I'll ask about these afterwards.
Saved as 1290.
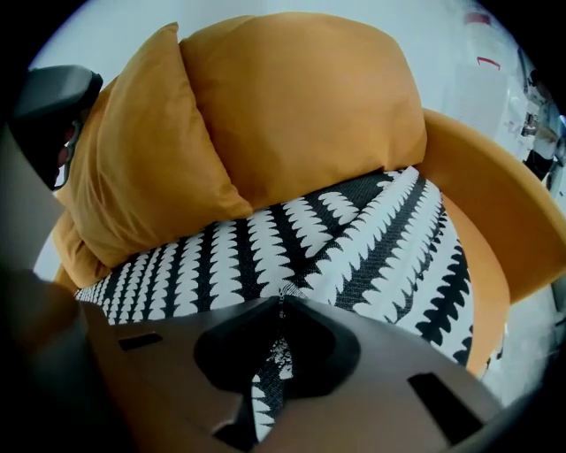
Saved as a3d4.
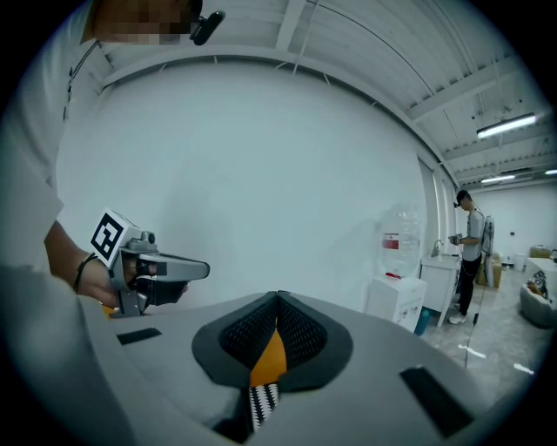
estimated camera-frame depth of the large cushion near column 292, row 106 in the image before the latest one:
145 mm.
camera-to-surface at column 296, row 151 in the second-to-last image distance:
185 mm.
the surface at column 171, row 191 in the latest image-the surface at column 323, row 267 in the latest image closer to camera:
The surface at column 171, row 191 in the latest image.
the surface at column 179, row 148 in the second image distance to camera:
641 mm.
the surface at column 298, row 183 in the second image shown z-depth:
814 mm.
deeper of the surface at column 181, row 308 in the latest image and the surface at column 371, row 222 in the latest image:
The surface at column 371, row 222 in the latest image.
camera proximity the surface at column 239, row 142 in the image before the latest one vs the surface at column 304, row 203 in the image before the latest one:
The surface at column 239, row 142 in the image before the latest one.
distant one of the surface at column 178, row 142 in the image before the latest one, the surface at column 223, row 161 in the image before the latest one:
The surface at column 223, row 161 in the image before the latest one.
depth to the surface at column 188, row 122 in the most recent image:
652 mm.
